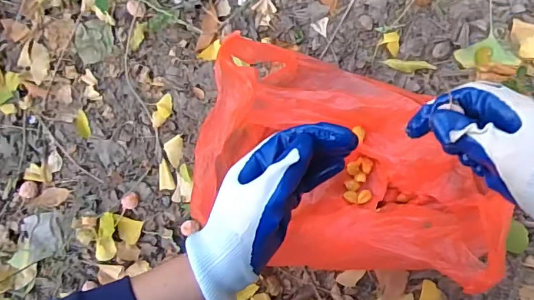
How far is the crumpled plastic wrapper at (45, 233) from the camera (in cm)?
61.6
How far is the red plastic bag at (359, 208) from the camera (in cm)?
47.4
